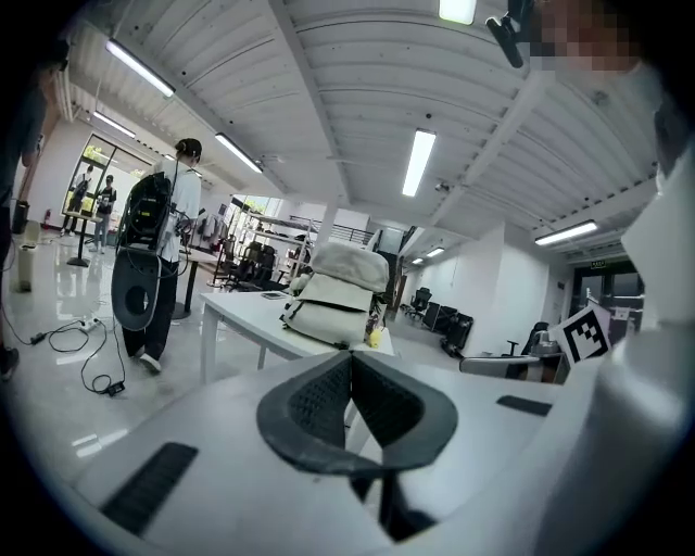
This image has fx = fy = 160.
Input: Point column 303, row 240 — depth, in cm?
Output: Roughly 360.8cm.
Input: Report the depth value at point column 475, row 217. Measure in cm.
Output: 286.4cm or so.
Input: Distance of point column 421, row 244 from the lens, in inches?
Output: Roughly 180.0in from the viewpoint.
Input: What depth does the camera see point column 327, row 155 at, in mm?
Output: Around 2271mm.
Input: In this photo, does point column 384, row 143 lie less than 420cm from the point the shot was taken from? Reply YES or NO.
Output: YES
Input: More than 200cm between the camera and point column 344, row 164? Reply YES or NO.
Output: YES
